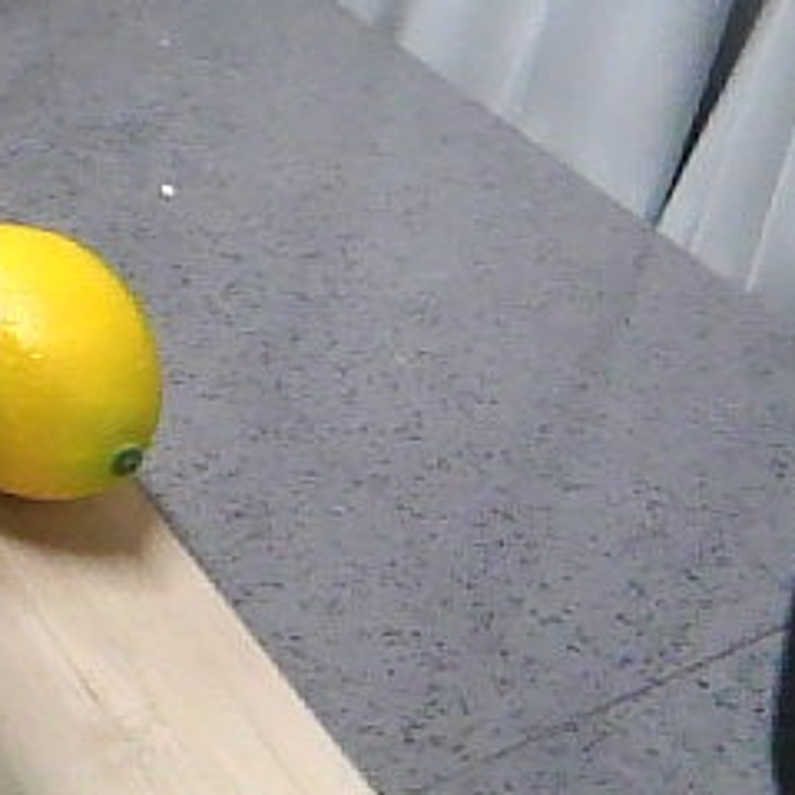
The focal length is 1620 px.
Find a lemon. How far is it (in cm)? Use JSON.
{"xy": [48, 419], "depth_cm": 39.9}
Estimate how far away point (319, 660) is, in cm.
43.8
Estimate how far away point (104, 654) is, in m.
0.40
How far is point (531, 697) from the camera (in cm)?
44.8
